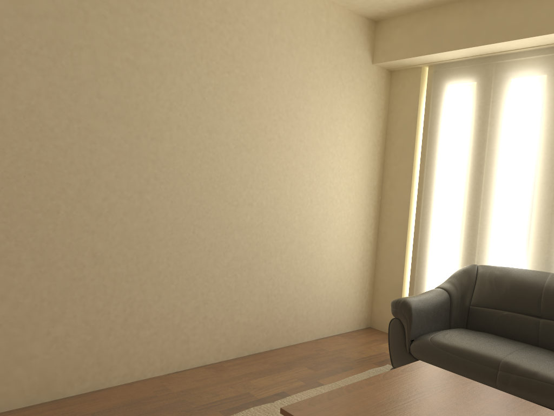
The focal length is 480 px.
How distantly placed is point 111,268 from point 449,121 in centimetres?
309

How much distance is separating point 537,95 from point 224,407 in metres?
3.25

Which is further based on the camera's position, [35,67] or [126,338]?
[126,338]

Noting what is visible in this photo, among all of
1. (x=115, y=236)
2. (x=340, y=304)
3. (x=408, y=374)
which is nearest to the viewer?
(x=408, y=374)

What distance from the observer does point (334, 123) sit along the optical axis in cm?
432

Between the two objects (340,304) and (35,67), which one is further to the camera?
(340,304)

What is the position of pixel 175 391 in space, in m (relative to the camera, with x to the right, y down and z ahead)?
(-0.67, 1.21, 3.16)

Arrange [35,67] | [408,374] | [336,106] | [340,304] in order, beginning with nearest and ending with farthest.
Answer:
1. [408,374]
2. [35,67]
3. [336,106]
4. [340,304]

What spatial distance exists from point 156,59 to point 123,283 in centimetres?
149

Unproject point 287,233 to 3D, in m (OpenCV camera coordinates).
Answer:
(0.09, 0.21, 4.07)

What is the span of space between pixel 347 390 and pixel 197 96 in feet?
7.19

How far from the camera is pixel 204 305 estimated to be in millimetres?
3583

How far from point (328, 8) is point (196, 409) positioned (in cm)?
333

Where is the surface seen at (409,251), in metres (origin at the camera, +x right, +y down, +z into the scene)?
(1.29, 0.42, 4.67)

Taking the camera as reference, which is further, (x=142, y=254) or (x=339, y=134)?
(x=339, y=134)

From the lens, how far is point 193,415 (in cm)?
286

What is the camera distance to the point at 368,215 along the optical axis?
476cm

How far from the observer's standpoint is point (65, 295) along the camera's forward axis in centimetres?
292

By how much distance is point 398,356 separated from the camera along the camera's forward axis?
3433 millimetres

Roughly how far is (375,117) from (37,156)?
3100mm

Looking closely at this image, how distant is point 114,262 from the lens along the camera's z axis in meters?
3.10

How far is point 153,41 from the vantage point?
3141mm

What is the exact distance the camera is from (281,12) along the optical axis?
12.5 feet
